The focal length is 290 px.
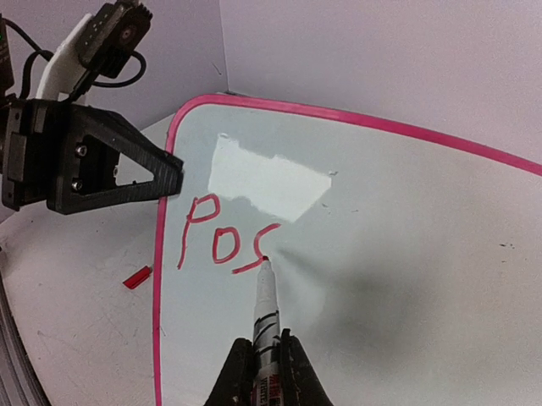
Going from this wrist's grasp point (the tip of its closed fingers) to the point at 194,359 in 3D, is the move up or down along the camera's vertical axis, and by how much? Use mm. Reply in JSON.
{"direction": "down", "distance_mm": 58}

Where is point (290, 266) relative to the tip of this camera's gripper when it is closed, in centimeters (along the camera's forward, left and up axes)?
(6.0, -1.2, 1.8)

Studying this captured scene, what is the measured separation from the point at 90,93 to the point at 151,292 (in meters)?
0.490

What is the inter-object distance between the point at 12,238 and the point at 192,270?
1.701 ft

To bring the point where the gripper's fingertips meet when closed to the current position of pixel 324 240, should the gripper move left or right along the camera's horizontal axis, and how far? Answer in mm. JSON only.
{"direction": "right", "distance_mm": 28}

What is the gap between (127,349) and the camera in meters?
0.290

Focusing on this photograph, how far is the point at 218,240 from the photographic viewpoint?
166 mm

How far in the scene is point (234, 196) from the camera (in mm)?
159

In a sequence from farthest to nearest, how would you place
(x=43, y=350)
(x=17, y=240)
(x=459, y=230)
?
(x=17, y=240) > (x=43, y=350) > (x=459, y=230)

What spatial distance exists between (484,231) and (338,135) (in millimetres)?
90

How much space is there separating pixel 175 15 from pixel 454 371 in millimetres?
836

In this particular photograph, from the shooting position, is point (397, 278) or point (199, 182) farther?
point (199, 182)

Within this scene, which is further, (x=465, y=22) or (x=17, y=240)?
(x=17, y=240)

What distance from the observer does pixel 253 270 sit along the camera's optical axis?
0.161 meters

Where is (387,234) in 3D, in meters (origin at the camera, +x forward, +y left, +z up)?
(0.135, -0.061, -0.015)

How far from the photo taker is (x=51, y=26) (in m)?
0.405

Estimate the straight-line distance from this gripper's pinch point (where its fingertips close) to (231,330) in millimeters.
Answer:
84

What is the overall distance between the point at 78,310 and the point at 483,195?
1.454 feet

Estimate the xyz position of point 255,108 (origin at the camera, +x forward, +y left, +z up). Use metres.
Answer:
(0.149, 0.005, 0.051)

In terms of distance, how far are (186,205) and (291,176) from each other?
66mm

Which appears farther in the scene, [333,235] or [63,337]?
[63,337]

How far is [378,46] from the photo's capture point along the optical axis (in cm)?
49.6

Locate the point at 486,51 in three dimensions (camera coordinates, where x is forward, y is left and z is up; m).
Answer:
(0.351, -0.381, 0.263)

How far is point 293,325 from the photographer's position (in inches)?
6.17

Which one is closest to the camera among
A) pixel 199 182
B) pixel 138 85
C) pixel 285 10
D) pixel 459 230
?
pixel 459 230

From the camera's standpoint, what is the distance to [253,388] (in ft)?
0.241

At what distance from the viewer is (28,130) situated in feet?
0.405
